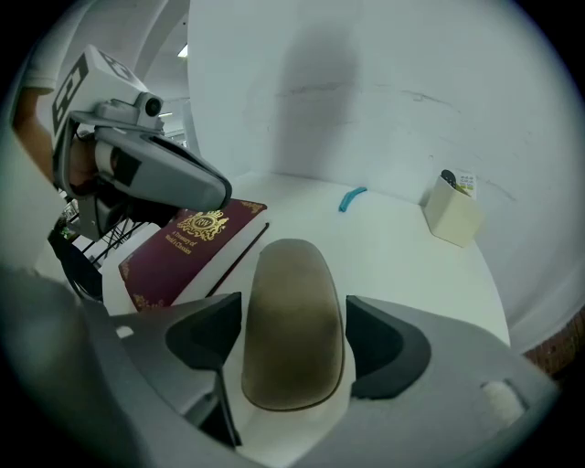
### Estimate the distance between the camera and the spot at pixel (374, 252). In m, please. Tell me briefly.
Roughly 0.200 meters.

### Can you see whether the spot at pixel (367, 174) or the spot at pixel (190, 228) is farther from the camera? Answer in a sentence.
That would be the spot at pixel (367, 174).

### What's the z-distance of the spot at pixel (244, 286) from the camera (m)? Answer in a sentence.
Its depth is about 0.162 meters.

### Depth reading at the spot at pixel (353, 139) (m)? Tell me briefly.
Depth: 0.312 meters.

